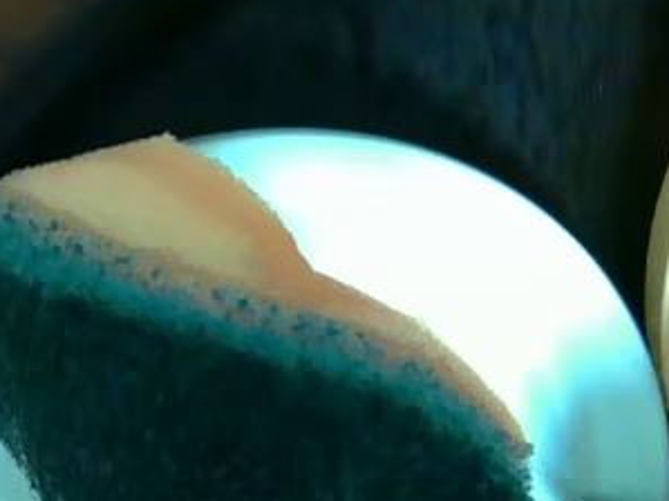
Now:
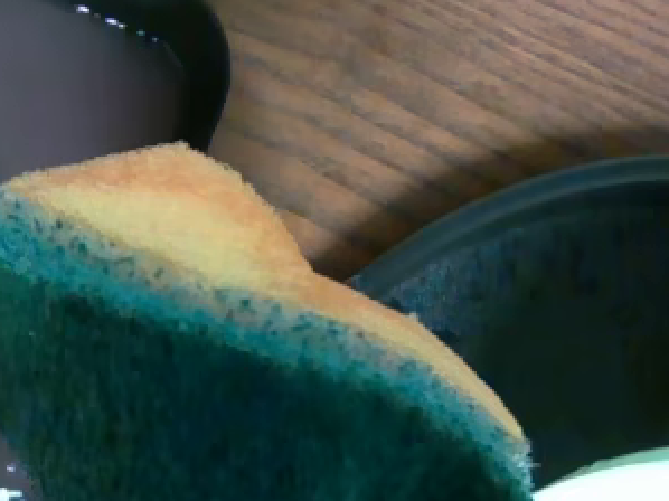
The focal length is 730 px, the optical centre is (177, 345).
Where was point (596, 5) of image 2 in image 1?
out of view
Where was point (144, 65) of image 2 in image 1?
out of view
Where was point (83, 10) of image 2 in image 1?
out of view
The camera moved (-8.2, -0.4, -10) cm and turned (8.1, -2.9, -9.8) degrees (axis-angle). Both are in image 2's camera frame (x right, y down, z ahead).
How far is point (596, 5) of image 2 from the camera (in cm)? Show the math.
Match in image 1: out of view, so can't triangulate
Depth ≈ 24.2 cm
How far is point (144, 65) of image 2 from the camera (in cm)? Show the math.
Match in image 1: out of view, so can't triangulate
Depth ≈ 22.9 cm
